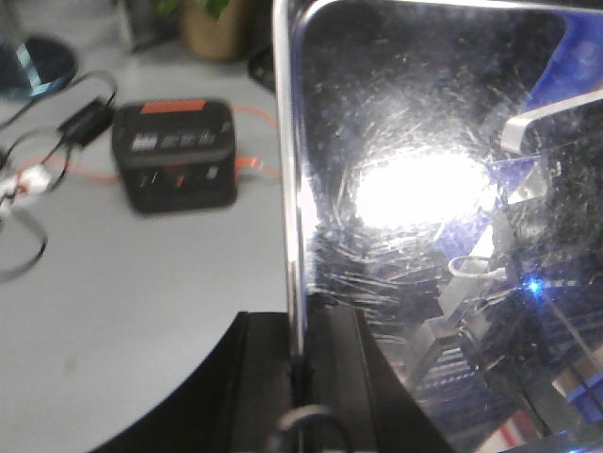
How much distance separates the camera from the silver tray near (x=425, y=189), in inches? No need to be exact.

7 in

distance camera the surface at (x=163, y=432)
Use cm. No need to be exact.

7 cm

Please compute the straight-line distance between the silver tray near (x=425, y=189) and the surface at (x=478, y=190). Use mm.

22 mm

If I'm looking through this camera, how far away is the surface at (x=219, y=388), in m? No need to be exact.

0.08 m

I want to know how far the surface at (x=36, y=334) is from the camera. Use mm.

1084 mm

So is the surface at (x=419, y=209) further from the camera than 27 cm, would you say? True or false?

false

